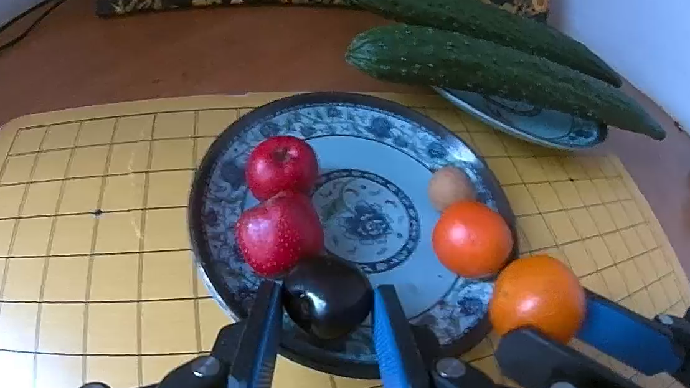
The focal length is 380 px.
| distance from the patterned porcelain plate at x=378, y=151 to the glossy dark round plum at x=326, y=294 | 11 cm |
